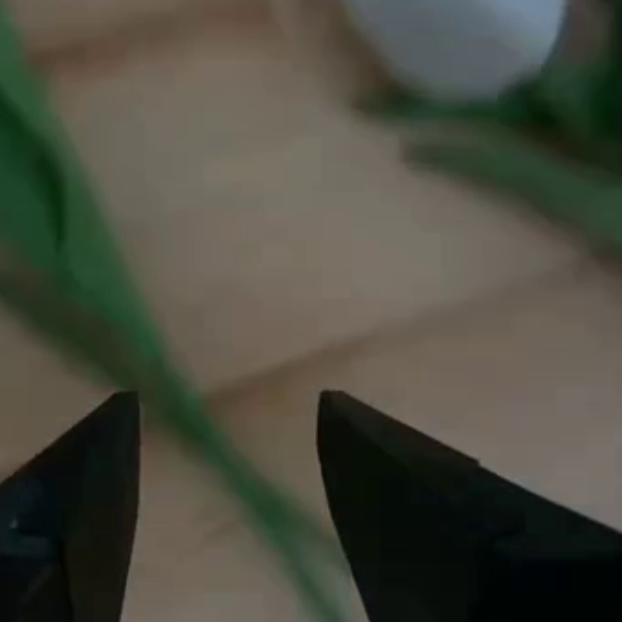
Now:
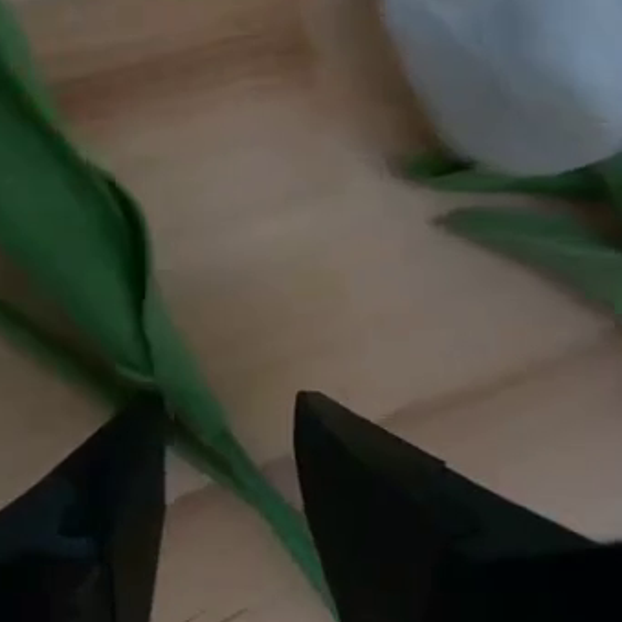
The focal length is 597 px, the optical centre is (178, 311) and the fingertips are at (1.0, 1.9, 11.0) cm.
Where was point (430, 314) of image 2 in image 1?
[400, 243]
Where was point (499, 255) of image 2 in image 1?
[464, 188]
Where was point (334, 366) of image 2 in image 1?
[305, 296]
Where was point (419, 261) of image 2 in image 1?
[386, 196]
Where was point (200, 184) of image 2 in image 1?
[173, 133]
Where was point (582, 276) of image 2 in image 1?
[540, 202]
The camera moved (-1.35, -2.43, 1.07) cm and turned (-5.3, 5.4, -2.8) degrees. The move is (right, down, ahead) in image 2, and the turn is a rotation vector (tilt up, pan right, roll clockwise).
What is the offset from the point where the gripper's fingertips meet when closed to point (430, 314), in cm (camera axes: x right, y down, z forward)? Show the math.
Match in image 1: (400, 243)
Lens distortion: small
Without the rotation = (400, 243) rotated by (5.3, -5.4, 2.8) degrees = (345, 199)
Disparity in y = 199 - 314 = -115 px
Pixels from centre = 199 - 311 = -112 px
Depth = (focal length * move down - pixels from centre * move ahead) / disparity = (597 * (-2.43) - (-112) * 1.07) / (-115) = (-1450.71 - (-119.84)) / (-115) = -1330.87 / (-115) = 11.6 cm
Right of the camera = (x - centre x) * depth / focal length = (430 - 178) * 11.6 / 597 = 4.9 cm
Down from the camera = (y - centre y) * depth / focal length = (314 - 311) * 11.6 / 597 = 0.1 cm
From the fingertips = (right, down, depth) - fingertips = (4.9, 0.1, 11.6) - (1.0, 1.9, 11.0) = (3.9, -1.8, 0.6) cm
Would closing now pinch that exact spot? maybe
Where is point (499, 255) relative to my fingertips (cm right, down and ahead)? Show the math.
Match in image 1: (464, 188)
Lens distortion: small
Without the rotation = (464, 188) rotated by (5.3, -5.4, 2.8) degrees = (410, 148)
Disparity in y = 148 - 255 = -107 px
Pixels from centre = 148 - 311 = -163 px
Depth = (focal length * move down - pixels from centre * move ahead) / disparity = (597 * (-2.43) - (-163) * 1.07) / (-107) = (-1450.71 - (-174.41)) / (-107) = -1276.3 / (-107) = 11.9 cm
Right of the camera = (x - centre x) * depth / focal length = (499 - 178) * 11.9 / 597 = 6.4 cm
Down from the camera = (y - centre y) * depth / focal length = (255 - 311) * 11.9 / 597 = -1.1 cm
From the fingertips = (right, down, depth) - fingertips = (6.4, -1.1, 11.9) - (1.0, 1.9, 11.0) = (5.4, -3.0, 0.9) cm
Would closing now pinch that exact spot? no
